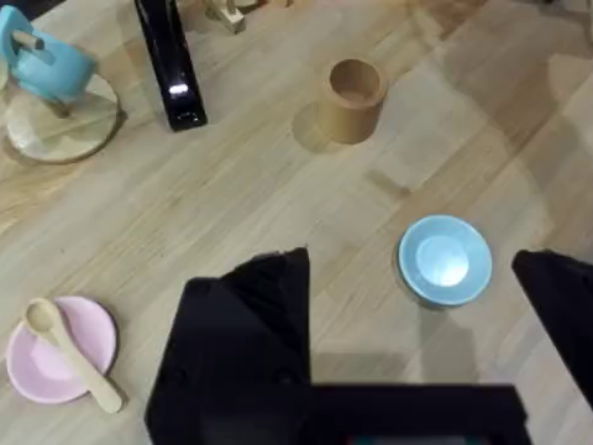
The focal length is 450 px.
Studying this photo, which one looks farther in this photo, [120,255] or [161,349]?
[120,255]

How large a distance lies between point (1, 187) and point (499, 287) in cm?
44.2

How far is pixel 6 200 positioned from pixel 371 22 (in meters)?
0.395

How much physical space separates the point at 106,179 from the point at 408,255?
0.902 feet

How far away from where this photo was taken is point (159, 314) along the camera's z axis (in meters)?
0.366

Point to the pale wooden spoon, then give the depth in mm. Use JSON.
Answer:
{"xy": [73, 352], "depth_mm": 335}

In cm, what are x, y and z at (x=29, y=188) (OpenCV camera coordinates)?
(-23.6, -3.0, 40.5)

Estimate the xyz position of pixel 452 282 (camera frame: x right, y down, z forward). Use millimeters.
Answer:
(133, 51, 377)

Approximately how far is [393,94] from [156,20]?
0.766ft

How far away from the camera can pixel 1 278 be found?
374mm

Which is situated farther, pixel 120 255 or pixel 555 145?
pixel 555 145

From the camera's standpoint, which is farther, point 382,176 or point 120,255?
point 382,176

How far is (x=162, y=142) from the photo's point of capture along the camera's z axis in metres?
0.425

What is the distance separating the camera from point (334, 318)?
367 millimetres

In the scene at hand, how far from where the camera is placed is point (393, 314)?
1.213ft

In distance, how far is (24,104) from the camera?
426 mm

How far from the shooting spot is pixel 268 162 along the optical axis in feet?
1.378

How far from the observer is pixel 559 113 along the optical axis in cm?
44.8
